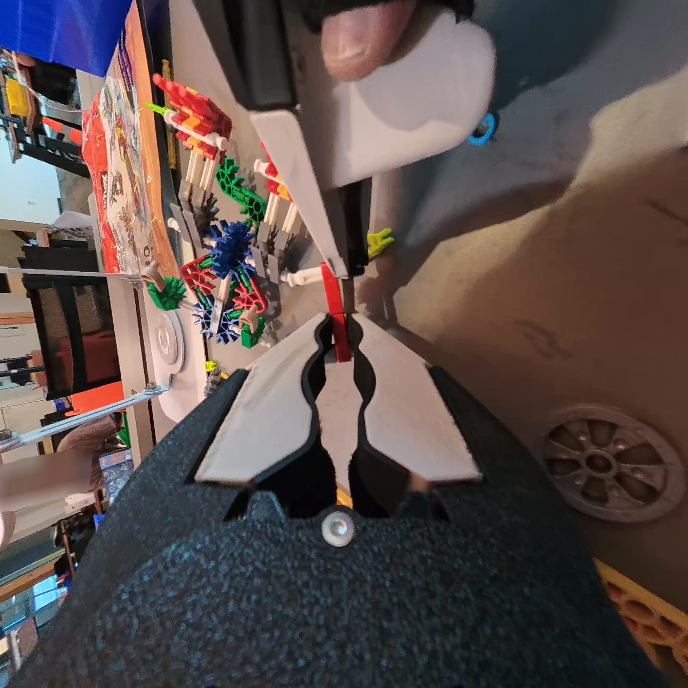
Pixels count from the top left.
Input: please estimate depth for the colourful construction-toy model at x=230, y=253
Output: 17.9 centimetres
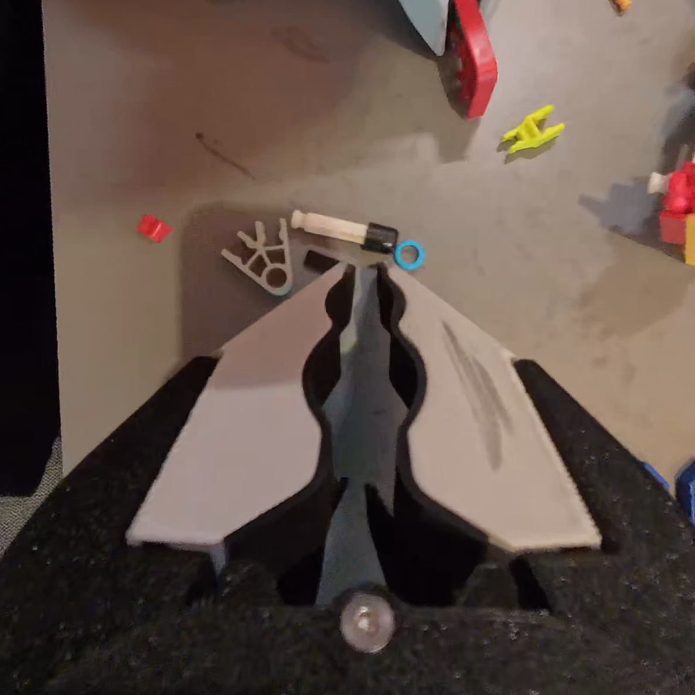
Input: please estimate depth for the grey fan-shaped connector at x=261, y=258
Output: 15.5 centimetres
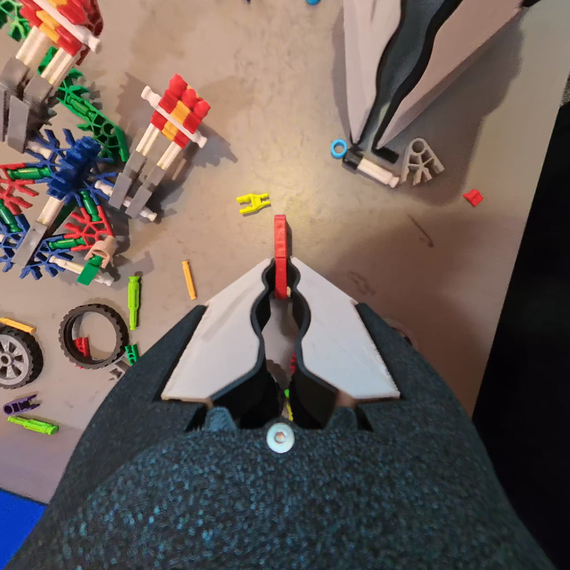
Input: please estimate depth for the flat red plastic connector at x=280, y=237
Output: 13.0 centimetres
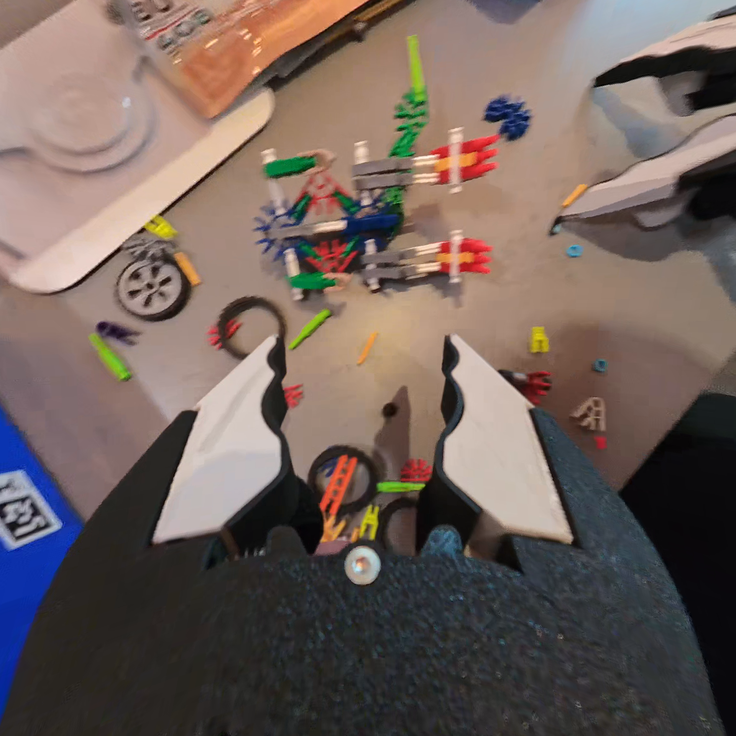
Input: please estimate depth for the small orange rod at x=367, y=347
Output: 21.6 centimetres
